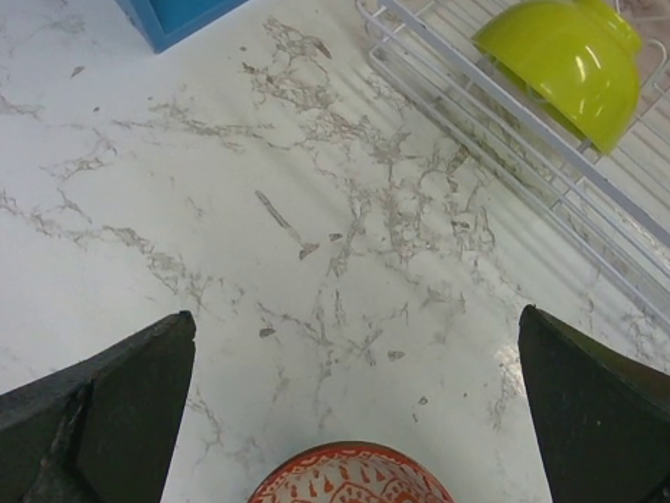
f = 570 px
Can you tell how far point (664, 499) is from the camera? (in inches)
3.0 in.
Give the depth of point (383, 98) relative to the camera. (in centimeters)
42.3 cm.
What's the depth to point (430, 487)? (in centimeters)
27.2 cm.
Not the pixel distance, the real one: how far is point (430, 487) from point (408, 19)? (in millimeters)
282 mm.
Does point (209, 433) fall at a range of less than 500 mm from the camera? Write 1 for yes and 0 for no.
1
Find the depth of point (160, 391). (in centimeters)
12.7 cm.
